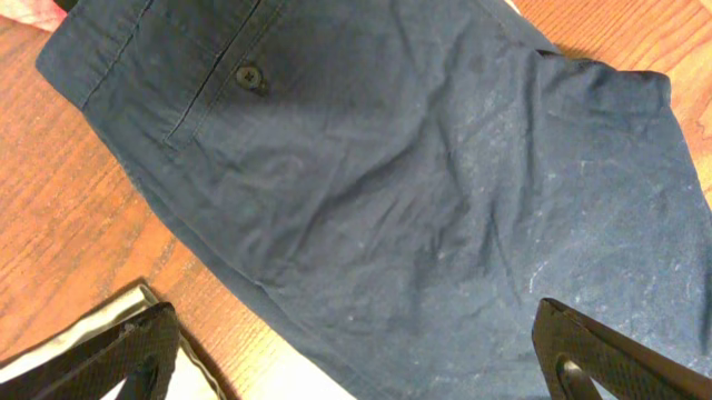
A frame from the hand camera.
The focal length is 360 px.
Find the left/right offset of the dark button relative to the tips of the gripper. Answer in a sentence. It's 2.7 inches left.
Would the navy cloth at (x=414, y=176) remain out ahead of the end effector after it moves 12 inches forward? Nope.
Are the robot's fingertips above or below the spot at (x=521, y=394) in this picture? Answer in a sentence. In the picture, the robot's fingertips are above the spot at (x=521, y=394).
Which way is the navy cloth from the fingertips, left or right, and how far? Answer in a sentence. I'd say 1.6 inches right.
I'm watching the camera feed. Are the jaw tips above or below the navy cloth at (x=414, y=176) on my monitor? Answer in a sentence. In the picture, the jaw tips are below the navy cloth at (x=414, y=176).
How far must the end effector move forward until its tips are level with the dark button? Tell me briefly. 7.0 inches or so.
